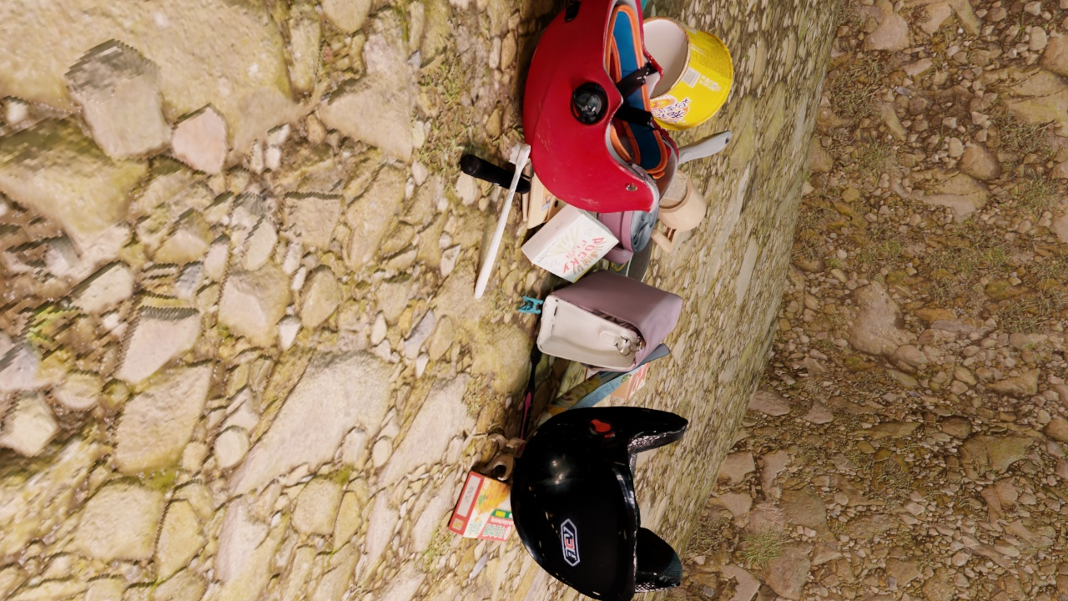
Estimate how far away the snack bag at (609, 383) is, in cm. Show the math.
Endpoints: (551, 415), (665, 344)
Physical size ≈ 19.4 cm
Size in the image = √((665 − 551)² + (415 − 344)²) = 134 px
Focal length ≈ 770 px
Distance = focal length × physical size / size in the image = 770 × 19.4 / 134 = 111.5 cm
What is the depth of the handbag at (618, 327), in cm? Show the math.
Endpoints: (544, 299), (669, 333)
Physical size ≈ 17.9 cm
Size in the image = √((669 − 544)² + (333 − 299)²) = 130 px
Distance = focal length × physical size / size in the image = 770 × 17.9 / 130 = 106.0 cm
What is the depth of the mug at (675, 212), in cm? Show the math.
Endpoints: (691, 179), (656, 244)
Physical size ≈ 12.5 cm
Size in the image = √((691 − 656)² + (244 − 179)²) = 74 px
Distance = focal length × physical size / size in the image = 770 × 12.5 / 74 = 130.1 cm
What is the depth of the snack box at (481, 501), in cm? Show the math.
Endpoints: (496, 479), (475, 538)
Physical size ≈ 8.4 cm
Size in the image = √((496 − 475)² + (538 − 479)²) = 63 px
Distance = focal length × physical size / size in the image = 770 × 8.4 / 63 = 102.7 cm
